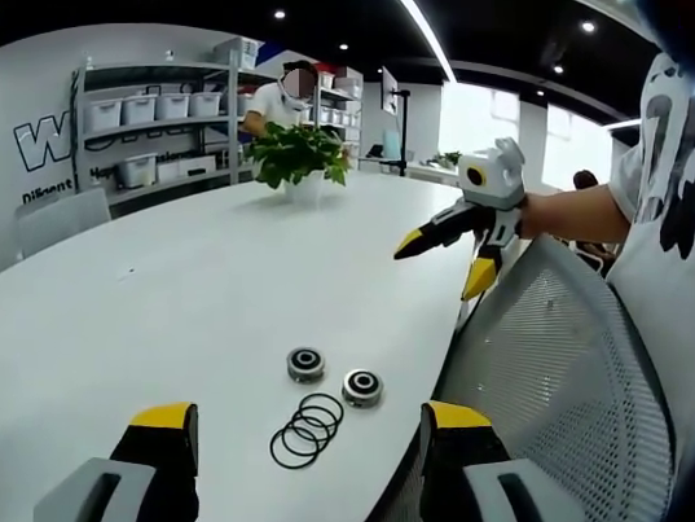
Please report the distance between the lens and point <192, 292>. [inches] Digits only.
16.0
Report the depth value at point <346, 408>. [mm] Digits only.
246
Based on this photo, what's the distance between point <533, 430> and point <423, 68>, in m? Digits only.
6.149
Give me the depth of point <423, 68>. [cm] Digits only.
447.8
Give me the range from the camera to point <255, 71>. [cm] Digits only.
225.3
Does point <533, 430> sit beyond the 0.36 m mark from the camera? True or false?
false
